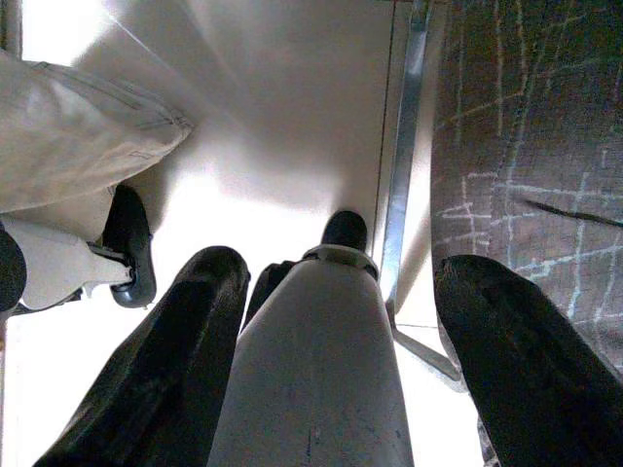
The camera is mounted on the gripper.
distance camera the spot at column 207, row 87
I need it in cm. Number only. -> 57.4
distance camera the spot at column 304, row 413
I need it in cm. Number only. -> 10.3
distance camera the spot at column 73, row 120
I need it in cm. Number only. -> 34.2
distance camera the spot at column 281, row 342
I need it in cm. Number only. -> 13.6
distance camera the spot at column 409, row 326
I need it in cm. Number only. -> 61.5
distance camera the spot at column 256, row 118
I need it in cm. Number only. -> 58.1
